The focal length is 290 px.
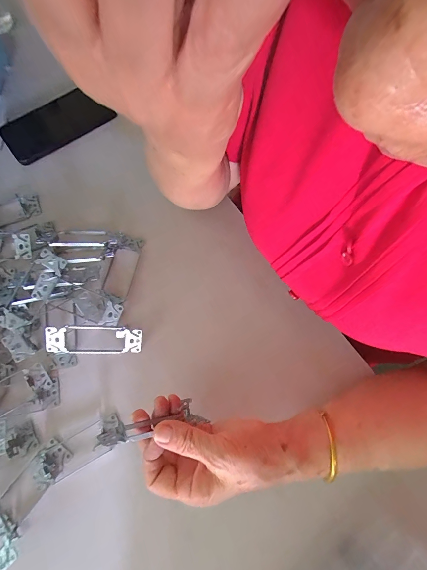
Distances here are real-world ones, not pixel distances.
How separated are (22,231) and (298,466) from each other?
1.457 feet

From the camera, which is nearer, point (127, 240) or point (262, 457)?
point (262, 457)

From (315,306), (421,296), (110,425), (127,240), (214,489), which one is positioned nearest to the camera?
(421,296)

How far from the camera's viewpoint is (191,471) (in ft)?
0.893

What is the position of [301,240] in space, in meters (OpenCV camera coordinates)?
(0.082, -0.041, 0.276)

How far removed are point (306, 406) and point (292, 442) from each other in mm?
69

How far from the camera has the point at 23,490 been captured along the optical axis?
12.85 inches

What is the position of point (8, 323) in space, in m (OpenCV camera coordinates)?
(-0.248, 0.047, 0.355)

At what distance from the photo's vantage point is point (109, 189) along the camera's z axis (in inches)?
19.16

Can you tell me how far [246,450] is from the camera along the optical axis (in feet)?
0.852

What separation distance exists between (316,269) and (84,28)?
9.74 inches

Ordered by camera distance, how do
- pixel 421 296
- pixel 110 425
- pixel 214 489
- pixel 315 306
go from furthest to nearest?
pixel 110 425 > pixel 315 306 > pixel 214 489 > pixel 421 296

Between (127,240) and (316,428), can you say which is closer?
(316,428)

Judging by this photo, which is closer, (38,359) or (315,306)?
(315,306)

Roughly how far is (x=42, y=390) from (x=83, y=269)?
0.158 metres

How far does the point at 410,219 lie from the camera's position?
8.23 inches

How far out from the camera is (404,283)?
23.1cm

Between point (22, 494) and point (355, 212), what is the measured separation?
1.468 feet

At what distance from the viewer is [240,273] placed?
39.6 centimetres

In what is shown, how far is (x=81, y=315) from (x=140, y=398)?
0.420ft

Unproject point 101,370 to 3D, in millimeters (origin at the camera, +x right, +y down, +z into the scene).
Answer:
(-139, 105, 361)

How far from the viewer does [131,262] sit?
410 mm

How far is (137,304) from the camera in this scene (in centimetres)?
39.4
